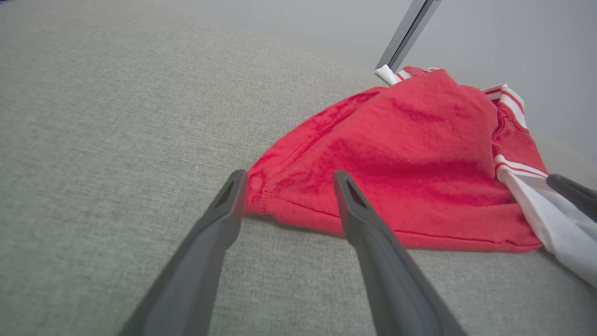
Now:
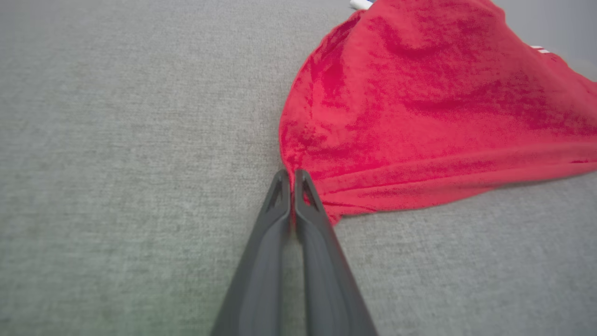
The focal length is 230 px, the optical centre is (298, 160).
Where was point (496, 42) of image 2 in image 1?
[489, 136]
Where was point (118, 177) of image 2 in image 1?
[184, 186]
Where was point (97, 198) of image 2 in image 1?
[166, 199]
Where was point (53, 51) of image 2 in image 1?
[139, 70]
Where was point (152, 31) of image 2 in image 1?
[217, 70]
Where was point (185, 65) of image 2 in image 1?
[240, 105]
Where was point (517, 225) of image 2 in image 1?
[482, 290]
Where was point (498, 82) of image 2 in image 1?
[486, 168]
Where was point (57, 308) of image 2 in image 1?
[126, 277]
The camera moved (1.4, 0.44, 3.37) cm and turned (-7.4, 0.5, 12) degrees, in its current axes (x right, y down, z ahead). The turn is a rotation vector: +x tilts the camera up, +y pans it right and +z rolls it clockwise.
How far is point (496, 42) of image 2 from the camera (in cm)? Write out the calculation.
Same point in image 1: (489, 136)
Lens distortion: too large to triangulate
Depth by eye ≈ 15.4 cm
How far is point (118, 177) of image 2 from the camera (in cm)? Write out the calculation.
Same point in image 1: (184, 186)
Lens distortion: small
Corrected for the turn = (184, 186) rotated by (7.4, -0.5, -12) degrees = (188, 180)
Shift in x = 188 − 118 = 70 px
Pixels from centre = 188 − 298 = -110 px
Depth = (focal length × move right − pixels from centre × move ahead) / shift = (230 × 1.4 − (-110) × 3.37) / 70 = (322 − (-370.7)) / 70 = 692.7 / 70 = 9.9 cm
